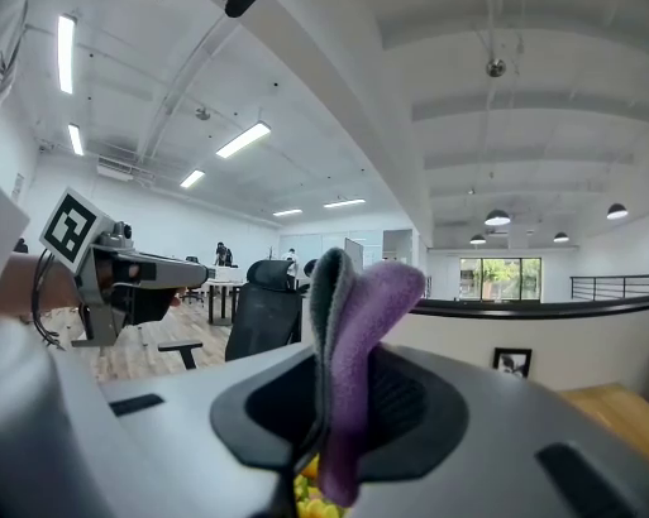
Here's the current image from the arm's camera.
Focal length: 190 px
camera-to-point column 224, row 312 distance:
3.52 m
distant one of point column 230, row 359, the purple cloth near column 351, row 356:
point column 230, row 359
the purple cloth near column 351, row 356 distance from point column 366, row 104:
1.53 m
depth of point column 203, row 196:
4.83 m
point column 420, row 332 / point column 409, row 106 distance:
3.19 m
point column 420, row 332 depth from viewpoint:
0.54 m
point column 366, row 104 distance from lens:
1.08 m
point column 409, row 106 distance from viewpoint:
2.21 m
